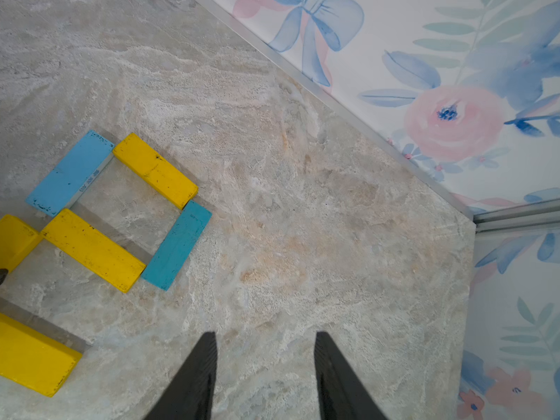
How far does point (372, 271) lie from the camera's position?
0.360m

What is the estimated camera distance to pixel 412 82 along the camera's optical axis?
0.359 m

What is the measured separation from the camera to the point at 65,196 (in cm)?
21.6

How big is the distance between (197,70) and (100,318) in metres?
0.296

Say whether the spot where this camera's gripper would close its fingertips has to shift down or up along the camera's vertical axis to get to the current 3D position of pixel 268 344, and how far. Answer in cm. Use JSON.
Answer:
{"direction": "down", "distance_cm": 9.7}

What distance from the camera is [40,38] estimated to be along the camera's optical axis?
0.246 metres

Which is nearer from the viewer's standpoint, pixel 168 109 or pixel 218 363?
pixel 218 363

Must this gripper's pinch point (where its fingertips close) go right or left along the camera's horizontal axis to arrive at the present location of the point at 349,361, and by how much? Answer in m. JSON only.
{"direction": "right", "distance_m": 0.095}

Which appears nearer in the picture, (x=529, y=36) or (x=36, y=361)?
(x=36, y=361)

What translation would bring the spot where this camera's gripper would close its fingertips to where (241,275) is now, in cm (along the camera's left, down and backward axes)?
(4.3, 2.3, -18.6)

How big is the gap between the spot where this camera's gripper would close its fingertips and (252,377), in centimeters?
21.1

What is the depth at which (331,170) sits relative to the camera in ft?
1.214

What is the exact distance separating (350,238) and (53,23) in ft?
1.459

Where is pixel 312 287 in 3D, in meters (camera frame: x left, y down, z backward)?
(-0.042, 0.096, -0.315)

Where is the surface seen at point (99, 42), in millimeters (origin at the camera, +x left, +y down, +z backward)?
(215, -187, -271)

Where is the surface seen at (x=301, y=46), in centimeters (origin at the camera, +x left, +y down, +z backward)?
(-3.3, -24.2, -37.5)

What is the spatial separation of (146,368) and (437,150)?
523mm

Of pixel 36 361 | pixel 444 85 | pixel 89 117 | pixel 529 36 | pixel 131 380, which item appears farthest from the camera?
pixel 444 85

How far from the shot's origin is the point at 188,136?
0.955ft

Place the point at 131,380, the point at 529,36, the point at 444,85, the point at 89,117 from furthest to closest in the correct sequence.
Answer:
the point at 444,85, the point at 529,36, the point at 89,117, the point at 131,380

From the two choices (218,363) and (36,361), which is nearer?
(36,361)

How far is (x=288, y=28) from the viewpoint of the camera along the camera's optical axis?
1.186ft

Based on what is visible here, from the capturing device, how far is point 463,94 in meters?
0.347

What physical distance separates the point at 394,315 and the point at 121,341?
0.354 meters

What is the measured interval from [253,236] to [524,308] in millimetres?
466

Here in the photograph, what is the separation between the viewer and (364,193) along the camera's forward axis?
387 mm

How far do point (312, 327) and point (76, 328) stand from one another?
251 millimetres
